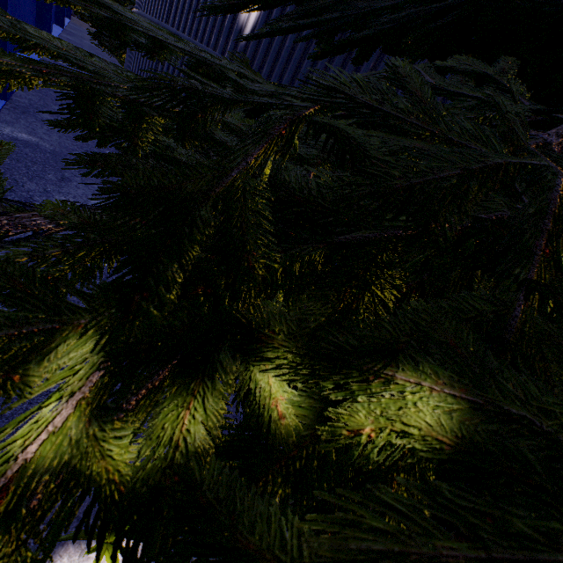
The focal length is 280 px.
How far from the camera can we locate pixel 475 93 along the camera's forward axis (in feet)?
6.60

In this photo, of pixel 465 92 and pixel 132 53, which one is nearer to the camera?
pixel 465 92

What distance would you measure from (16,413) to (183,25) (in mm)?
5842

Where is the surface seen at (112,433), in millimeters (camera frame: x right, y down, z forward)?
(-449, 402, 747)

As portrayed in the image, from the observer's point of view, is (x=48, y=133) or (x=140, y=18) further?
(x=48, y=133)

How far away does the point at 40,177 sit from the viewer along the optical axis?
15.1 ft

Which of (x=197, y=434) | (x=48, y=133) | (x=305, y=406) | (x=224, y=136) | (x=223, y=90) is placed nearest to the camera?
(x=197, y=434)

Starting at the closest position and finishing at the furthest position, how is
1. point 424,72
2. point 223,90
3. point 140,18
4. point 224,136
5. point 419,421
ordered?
point 419,421 < point 223,90 < point 224,136 < point 140,18 < point 424,72

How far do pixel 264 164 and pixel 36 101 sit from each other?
9.44 meters

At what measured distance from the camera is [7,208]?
3.08 feet

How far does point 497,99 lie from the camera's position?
148cm

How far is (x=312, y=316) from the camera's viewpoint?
876mm

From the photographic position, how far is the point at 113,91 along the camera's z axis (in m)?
1.20

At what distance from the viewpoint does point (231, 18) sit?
4.08 meters

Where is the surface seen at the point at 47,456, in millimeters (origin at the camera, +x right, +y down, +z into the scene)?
(-563, 419, 676)

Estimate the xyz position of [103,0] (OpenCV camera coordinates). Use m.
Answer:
(-0.94, -1.49, 1.49)

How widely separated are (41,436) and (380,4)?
2.12 metres

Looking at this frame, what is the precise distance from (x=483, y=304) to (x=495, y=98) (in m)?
1.28

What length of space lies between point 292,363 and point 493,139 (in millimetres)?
1424

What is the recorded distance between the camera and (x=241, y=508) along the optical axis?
0.58m

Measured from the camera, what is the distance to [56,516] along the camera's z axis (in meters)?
0.65

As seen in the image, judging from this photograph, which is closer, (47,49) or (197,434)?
(197,434)

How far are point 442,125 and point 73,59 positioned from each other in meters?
1.69
